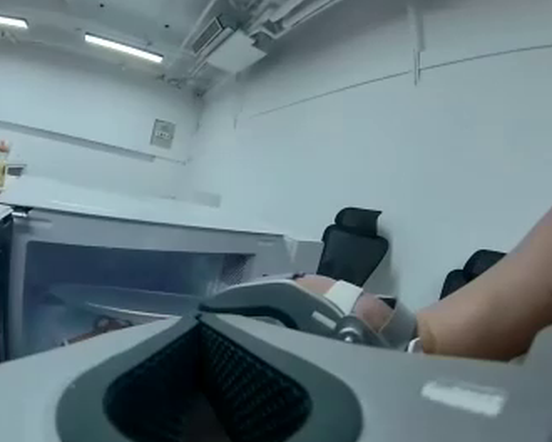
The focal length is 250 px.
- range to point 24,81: 241.7 centimeters
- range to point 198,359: 10.0 centimeters
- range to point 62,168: 326.9 centimeters
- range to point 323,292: 17.4 centimeters
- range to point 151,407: 7.0 centimeters
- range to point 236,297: 19.0 centimeters
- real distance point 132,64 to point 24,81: 202.1 centimeters
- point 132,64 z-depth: 353.4 centimeters
